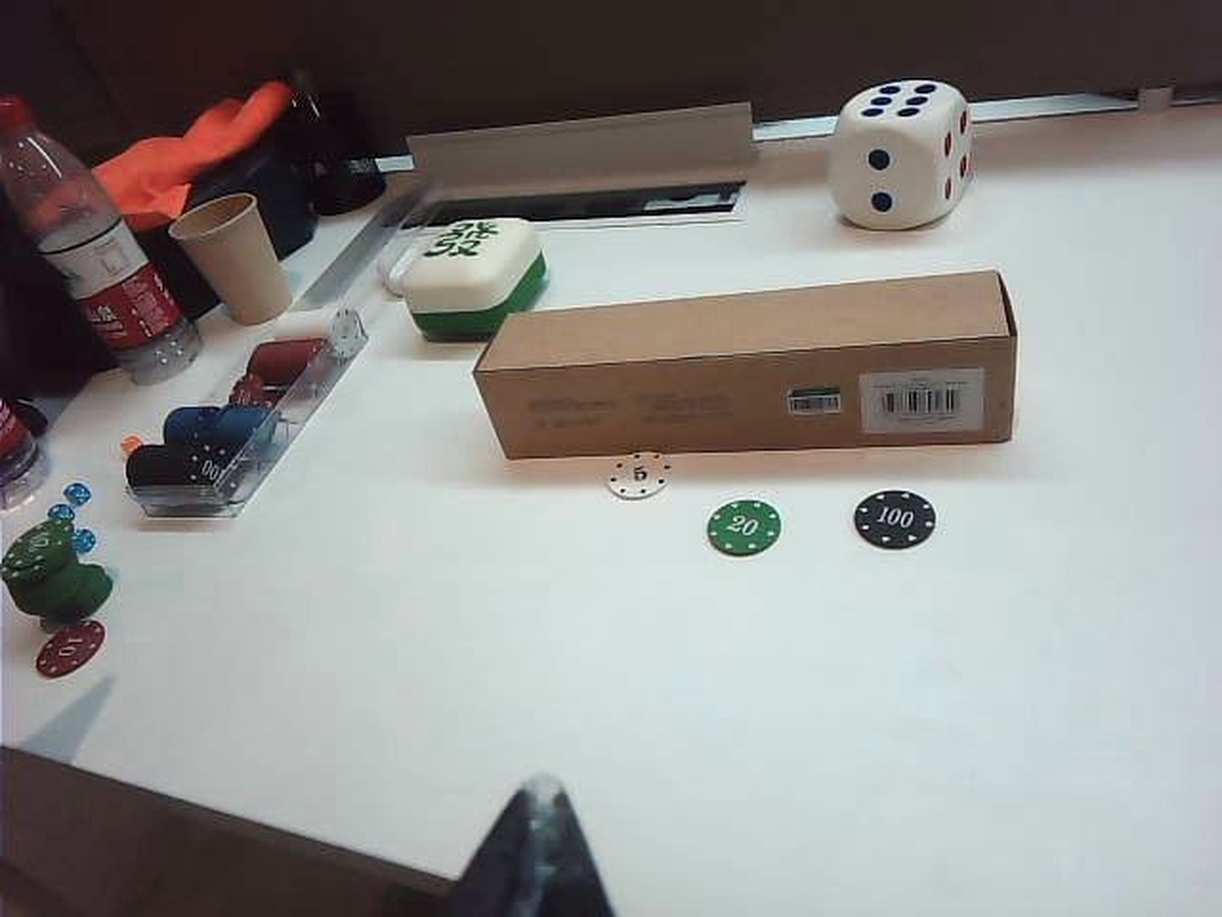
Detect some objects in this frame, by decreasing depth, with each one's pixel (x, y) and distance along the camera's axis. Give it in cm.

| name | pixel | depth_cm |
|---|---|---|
| clear plastic tray | [401, 220] | 88.3 |
| orange glove | [149, 182] | 80.7 |
| paper cup | [226, 237] | 72.4 |
| plastic bottle | [69, 216] | 65.1 |
| plastic bottle | [23, 467] | 63.9 |
| large white die | [900, 149] | 60.8 |
| white poker chip | [634, 476] | 50.6 |
| red poker chip | [73, 644] | 50.3 |
| green poker chip | [44, 549] | 49.4 |
| green poker chip | [743, 526] | 45.7 |
| brown cardboard box | [927, 360] | 43.9 |
| black poker chip | [890, 518] | 43.8 |

